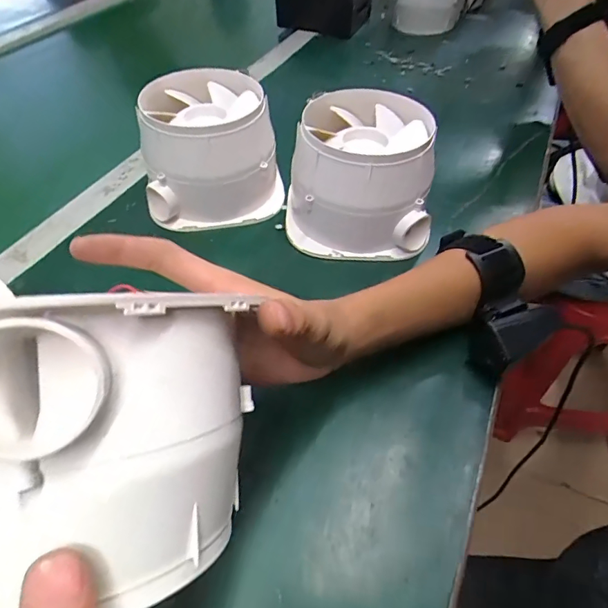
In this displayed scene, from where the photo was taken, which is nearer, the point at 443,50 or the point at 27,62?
the point at 443,50

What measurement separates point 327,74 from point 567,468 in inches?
38.33

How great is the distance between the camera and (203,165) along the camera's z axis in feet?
1.285

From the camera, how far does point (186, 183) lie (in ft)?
1.340

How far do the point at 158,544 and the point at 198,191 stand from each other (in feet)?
1.075

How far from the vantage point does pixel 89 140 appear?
1.380 meters

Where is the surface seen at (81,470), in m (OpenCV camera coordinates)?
(-0.062, 0.047, 0.127)

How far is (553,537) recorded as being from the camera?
0.995 meters

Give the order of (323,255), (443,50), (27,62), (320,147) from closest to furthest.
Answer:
(320,147)
(323,255)
(443,50)
(27,62)

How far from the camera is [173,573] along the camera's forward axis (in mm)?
150

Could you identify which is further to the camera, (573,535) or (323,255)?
(573,535)

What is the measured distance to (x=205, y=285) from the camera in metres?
0.249

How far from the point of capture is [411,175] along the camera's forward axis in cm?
36.8

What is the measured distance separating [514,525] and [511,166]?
847mm

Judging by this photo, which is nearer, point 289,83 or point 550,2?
point 550,2

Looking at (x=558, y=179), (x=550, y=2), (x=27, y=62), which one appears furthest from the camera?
(x=27, y=62)

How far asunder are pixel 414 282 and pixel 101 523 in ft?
0.760

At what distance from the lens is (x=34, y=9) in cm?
86.5

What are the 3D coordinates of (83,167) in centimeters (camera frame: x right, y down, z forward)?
(-69.7, -43.1, 142.5)

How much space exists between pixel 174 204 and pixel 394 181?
20.4 cm

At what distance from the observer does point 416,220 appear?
39.3cm

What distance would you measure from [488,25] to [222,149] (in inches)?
24.71

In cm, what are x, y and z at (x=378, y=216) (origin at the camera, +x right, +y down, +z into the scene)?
(6.3, -7.4, 38.2)
